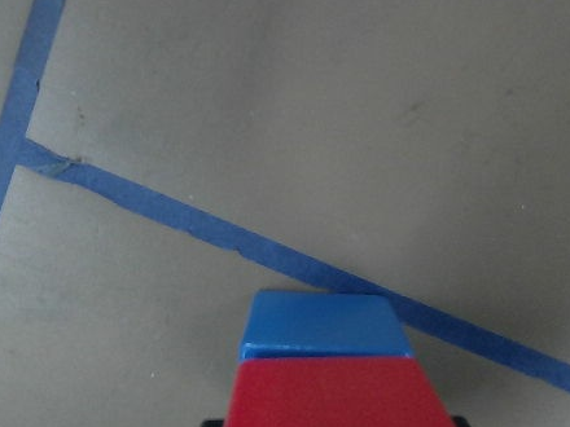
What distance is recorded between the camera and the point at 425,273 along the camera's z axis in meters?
0.21

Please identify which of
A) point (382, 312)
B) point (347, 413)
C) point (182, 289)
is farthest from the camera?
point (182, 289)

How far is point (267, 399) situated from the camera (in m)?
0.14

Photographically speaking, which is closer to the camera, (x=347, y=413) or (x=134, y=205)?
(x=347, y=413)

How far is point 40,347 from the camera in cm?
21.9

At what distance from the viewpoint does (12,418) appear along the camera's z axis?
225 mm

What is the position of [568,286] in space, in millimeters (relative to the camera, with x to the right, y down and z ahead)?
(100, 26, 211)

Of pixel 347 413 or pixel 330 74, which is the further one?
pixel 330 74

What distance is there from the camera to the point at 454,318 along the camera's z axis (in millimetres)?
213

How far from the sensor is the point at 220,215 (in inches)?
8.24

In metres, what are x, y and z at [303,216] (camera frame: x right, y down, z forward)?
(0.006, 0.001, 0.209)

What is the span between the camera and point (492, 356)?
216 mm

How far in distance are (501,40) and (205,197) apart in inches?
4.36

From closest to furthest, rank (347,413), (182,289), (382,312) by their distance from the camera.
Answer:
(347,413), (382,312), (182,289)

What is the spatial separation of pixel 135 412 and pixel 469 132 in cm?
15.7

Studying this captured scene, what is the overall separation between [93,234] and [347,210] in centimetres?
8.9

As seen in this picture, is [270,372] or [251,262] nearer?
[270,372]

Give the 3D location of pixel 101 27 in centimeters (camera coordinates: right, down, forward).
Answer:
(-6.0, -6.1, 19.9)

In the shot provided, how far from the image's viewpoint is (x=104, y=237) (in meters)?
0.21

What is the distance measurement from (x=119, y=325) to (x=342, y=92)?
114 millimetres

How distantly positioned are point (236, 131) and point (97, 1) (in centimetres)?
6.1

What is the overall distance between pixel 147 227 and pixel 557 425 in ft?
0.55

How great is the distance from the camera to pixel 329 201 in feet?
0.68
